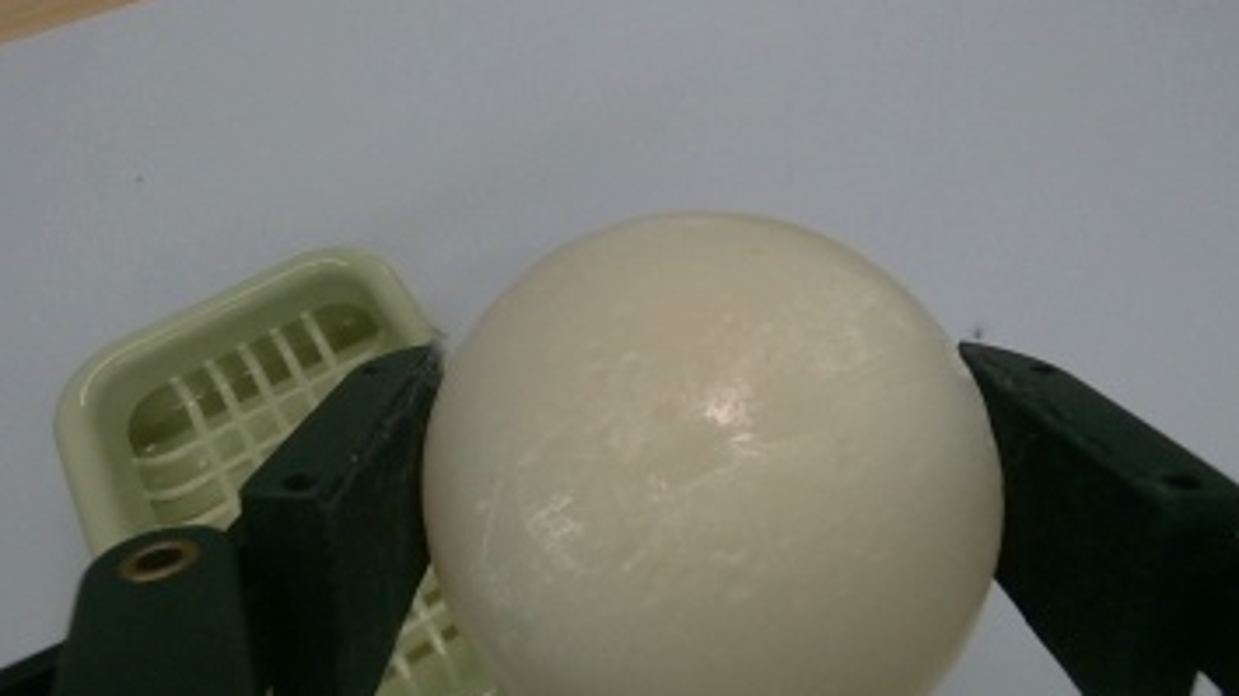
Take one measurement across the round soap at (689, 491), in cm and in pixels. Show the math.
Real span ~ 6.0 cm
Opposite edges: (425, 491), (999, 491)
Apparent span = 999 - 425 = 574 px
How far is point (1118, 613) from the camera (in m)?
0.07
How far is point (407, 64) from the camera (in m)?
0.28
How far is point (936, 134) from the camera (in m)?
0.27
